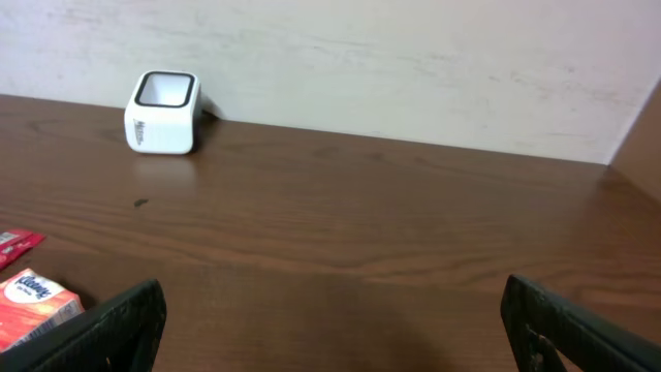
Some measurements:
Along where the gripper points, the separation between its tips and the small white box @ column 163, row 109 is 38.0 centimeters.
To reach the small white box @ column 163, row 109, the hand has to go left.
